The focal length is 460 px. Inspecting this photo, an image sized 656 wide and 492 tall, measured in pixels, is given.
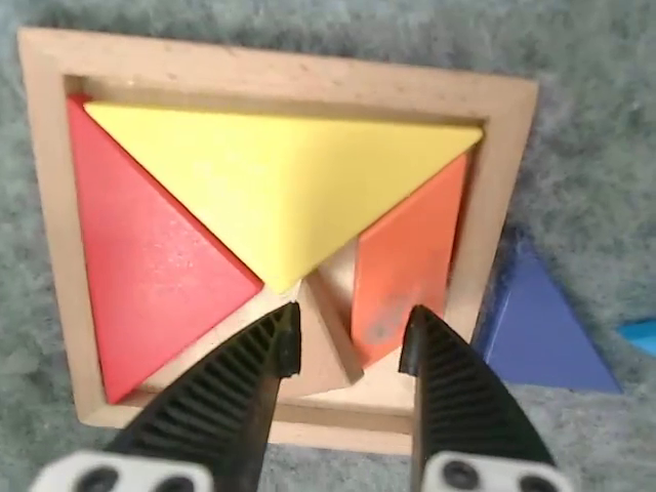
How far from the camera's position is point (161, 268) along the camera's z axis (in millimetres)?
131

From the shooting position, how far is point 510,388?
6.09 inches

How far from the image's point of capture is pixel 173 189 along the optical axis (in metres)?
0.12

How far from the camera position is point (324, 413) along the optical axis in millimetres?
158

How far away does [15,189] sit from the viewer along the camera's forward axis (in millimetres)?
131

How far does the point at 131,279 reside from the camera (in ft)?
0.43

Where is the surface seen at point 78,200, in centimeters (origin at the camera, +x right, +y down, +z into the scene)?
(-6.9, -1.2, 12.4)

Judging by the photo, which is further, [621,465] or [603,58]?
[621,465]

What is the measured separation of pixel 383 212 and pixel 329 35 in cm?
4.6

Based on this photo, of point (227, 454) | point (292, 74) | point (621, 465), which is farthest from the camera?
point (621, 465)

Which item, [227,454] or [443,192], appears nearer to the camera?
[227,454]

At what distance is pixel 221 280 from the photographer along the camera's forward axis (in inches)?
5.16

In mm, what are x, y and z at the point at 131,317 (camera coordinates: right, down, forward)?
(-61, 21, 138)

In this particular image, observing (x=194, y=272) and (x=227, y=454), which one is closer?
(x=227, y=454)

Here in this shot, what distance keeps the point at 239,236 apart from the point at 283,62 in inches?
1.82

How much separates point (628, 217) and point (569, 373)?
4.9cm

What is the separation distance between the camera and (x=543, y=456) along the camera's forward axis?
78 millimetres

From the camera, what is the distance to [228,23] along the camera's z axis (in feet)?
0.37

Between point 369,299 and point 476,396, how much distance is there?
47 mm

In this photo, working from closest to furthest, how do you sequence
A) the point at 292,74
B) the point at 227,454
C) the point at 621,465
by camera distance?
1. the point at 227,454
2. the point at 292,74
3. the point at 621,465

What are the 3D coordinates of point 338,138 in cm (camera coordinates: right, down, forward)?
(0.0, -2.6, 11.3)

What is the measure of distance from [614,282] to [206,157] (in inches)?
4.77
